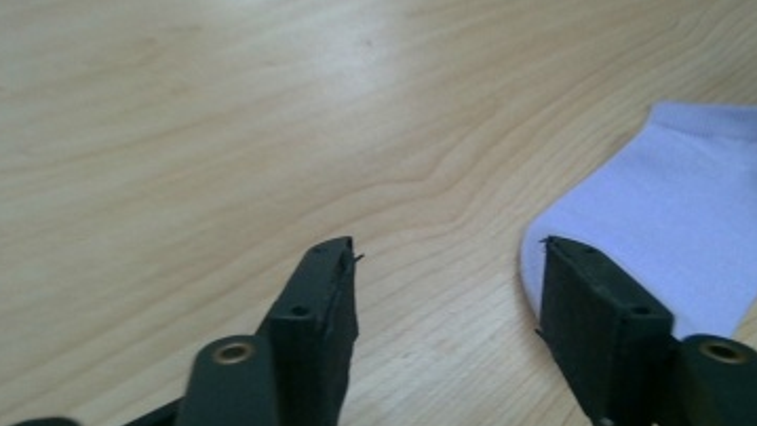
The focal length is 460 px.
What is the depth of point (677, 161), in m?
0.217
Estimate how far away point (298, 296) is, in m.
0.080
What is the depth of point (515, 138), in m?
0.222
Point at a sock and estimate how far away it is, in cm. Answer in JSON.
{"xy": [717, 188], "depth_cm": 21.0}
